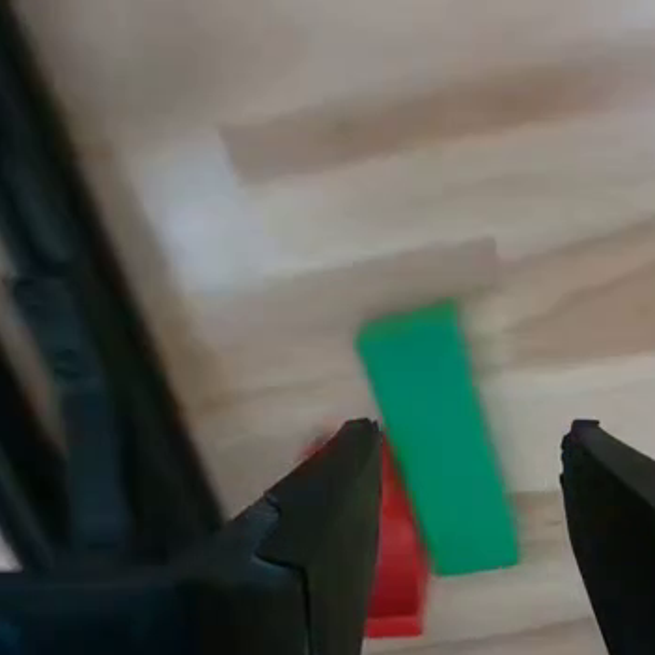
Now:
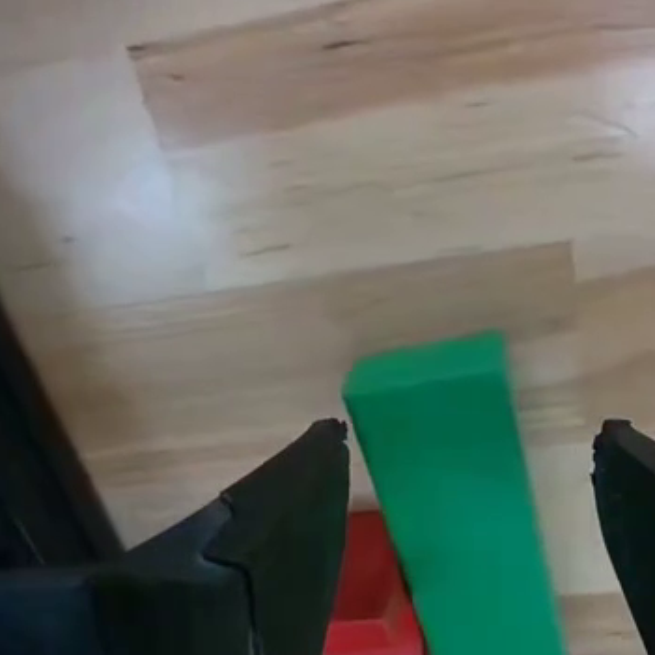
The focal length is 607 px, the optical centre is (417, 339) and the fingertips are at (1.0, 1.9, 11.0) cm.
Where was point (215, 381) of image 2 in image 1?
[269, 339]
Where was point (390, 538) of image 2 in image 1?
[390, 448]
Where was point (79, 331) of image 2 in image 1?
[182, 309]
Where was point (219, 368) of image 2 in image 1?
[271, 330]
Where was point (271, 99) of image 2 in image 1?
[306, 156]
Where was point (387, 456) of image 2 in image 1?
[387, 387]
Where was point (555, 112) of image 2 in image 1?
[483, 156]
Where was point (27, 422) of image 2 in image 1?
[150, 371]
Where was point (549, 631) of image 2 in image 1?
[505, 523]
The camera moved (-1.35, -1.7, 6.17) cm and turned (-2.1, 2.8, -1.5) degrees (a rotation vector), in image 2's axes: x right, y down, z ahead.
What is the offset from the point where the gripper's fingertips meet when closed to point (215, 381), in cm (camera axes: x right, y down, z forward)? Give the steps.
Match in image 1: (269, 339)
Lens distortion: small
With the camera's turn undone = (269, 339) rotated by (2.1, -2.8, 1.5) degrees = (237, 312)
Shift in y = 312 - 381 = -69 px
Pixels from centre = 312 - 339 = -27 px
Depth = (focal length * move down - pixels from centre * move ahead) / shift = (607 * (-1.7) - (-27) * 6.17) / (-69) = (-1031.9 - (-166.59)) / (-69) = -865.31 / (-69) = 12.5 cm
Right of the camera = (x - centre x) * depth / focal length = (215 - 417) * 12.5 / 607 = -4.2 cm
Down from the camera = (y - centre y) * depth / focal length = (381 - 339) * 12.5 / 607 = 0.9 cm
Offset = (right, down, depth) - fingertips = (-4.2, 0.9, 12.5) - (1.0, 1.9, 11.0) = (-5.2, -1.0, 1.5) cm
Between the fingers? no
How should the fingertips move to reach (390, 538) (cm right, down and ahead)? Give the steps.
Match in image 1: (390, 448)
Lens distortion: small
With the camera's turn undone = (390, 448) rotated by (2.1, -2.8, 1.5) degrees = (358, 424)
Shift in y = 424 - 538 = -114 px
Pixels from centre = 424 - 339 = 85 px
Depth = (focal length * move down - pixels from centre * move ahead) / shift = (607 * (-1.7) - 85 * 6.17) / (-114) = (-1031.9 - 524.45) / (-114) = -1556.35 / (-114) = 13.7 cm
Right of the camera = (x - centre x) * depth / focal length = (390 - 417) * 13.7 / 607 = -0.6 cm
Down from the camera = (y - centre y) * depth / focal length = (538 - 339) * 13.7 / 607 = 4.5 cm
Offset = (right, down, depth) - fingertips = (-0.6, 4.5, 13.7) - (1.0, 1.9, 11.0) = (-1.6, 2.6, 2.7) cm
Between the fingers? no
